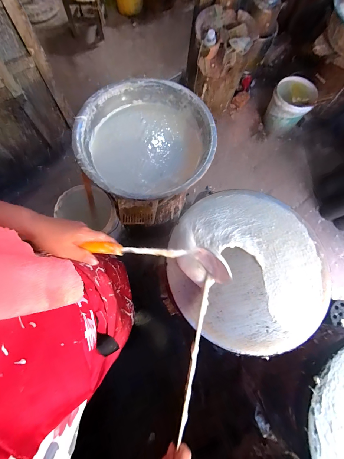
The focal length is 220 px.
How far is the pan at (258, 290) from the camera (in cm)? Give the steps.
Edge pixels: (248, 191), (248, 356)
Actual size: about 38.1 cm
Size in the image = 356 - 191 = 165 px
Distance from the camera = focal length * actual size / size in the image = 220 * 38.1 / 165 = 50.8 cm
